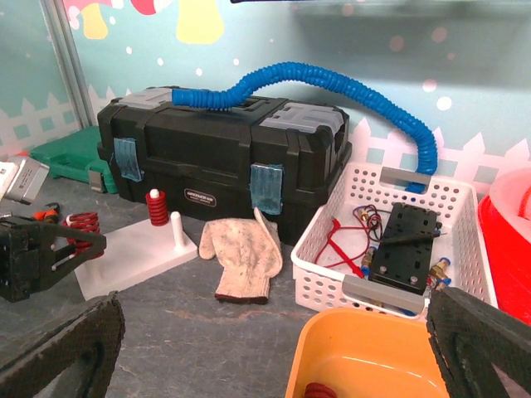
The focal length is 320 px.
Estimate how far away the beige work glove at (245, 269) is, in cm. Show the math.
Actual size ≈ 12.2 cm
Endpoints: (232, 218), (255, 303)
Apparent size = √((255 - 232)² + (303 - 218)²) = 88 px
Depth = focal length · actual size / apparent size = 320 · 12.2 / 88 = 44.4 cm
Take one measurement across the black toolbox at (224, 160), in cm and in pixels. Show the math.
Actual size ≈ 39.2 cm
Endpoints: (101, 141), (338, 179)
Apparent size = √((338 - 101)² + (179 - 141)²) = 240 px
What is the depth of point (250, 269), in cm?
42.2
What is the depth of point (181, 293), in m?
0.421
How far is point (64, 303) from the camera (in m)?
0.402
